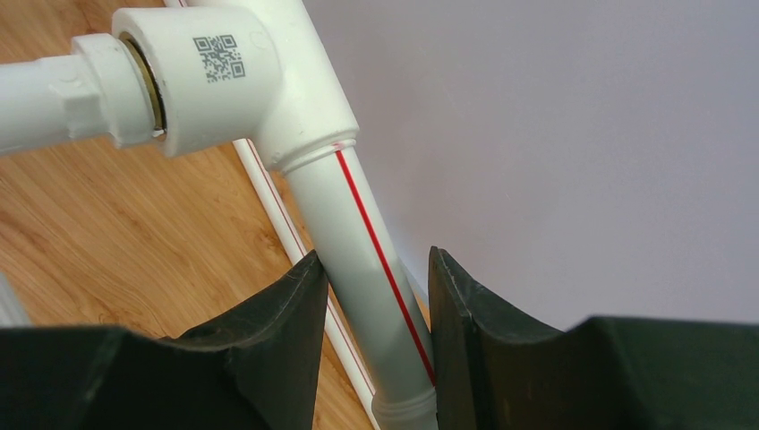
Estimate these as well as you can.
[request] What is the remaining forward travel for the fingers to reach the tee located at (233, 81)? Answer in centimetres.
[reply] 0.6 cm
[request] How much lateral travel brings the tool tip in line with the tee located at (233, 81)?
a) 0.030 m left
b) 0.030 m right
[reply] a
